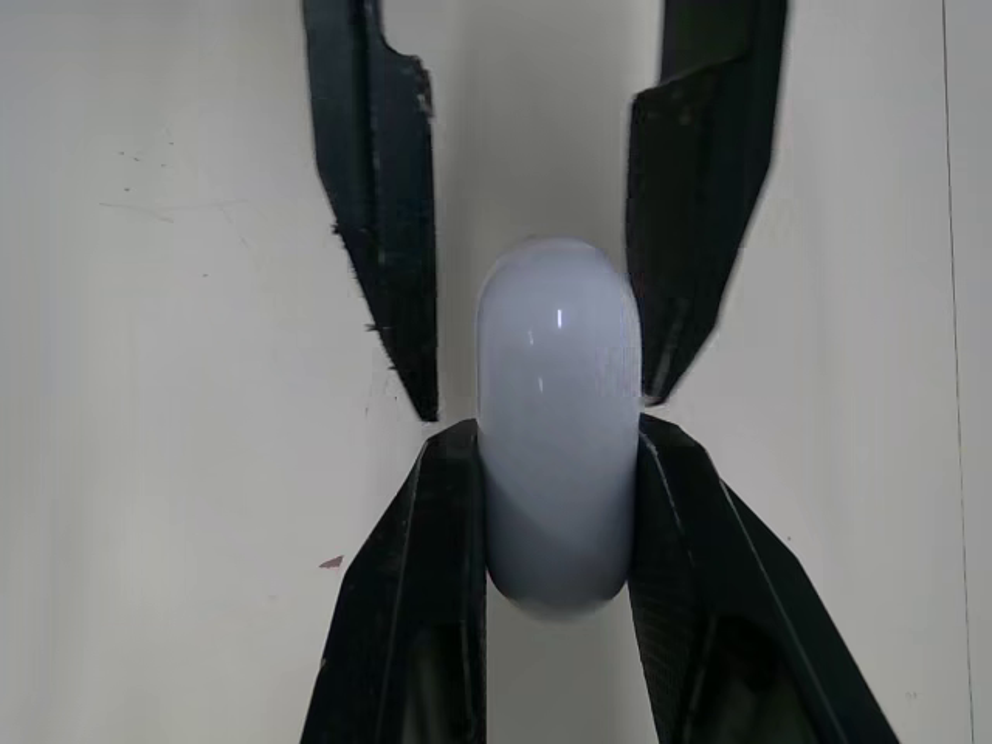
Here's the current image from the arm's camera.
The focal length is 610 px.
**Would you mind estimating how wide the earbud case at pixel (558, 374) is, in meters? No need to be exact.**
roughly 0.02 meters

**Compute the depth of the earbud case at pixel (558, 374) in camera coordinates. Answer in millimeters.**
That's 72 millimeters.

